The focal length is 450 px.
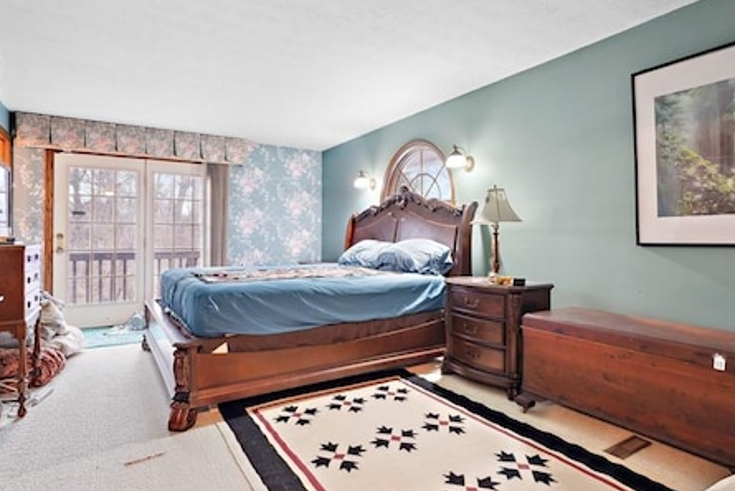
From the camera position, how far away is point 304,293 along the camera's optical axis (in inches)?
116

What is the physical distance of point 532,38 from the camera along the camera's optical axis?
9.36 ft

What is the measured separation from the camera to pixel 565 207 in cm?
314

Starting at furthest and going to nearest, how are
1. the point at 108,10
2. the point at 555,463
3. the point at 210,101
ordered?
the point at 210,101, the point at 108,10, the point at 555,463

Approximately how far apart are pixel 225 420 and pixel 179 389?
0.31m

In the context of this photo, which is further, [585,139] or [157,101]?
[157,101]

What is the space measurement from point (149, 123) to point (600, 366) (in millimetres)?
4987

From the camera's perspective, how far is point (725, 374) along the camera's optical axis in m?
1.82

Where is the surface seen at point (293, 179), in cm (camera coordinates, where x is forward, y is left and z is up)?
(633, 104, 95)

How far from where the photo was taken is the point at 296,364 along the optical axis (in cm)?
295

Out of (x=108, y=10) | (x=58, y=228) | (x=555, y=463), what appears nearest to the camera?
(x=555, y=463)

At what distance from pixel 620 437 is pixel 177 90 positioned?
410 cm

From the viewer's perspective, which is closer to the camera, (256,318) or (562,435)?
(562,435)

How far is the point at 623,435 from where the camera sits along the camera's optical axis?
229cm

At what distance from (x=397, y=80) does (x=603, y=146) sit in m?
1.67

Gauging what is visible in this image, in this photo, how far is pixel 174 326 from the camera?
3090 millimetres

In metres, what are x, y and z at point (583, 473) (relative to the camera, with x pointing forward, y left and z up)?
(1.93, -0.94, -0.98)

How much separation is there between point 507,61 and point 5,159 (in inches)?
190

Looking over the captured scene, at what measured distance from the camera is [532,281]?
135 inches

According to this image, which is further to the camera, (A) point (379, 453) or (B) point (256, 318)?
(B) point (256, 318)

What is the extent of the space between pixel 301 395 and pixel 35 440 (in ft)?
4.50

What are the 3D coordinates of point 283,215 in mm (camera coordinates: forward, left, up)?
(6264, 1161, 428)

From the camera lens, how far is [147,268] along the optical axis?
5.56 metres
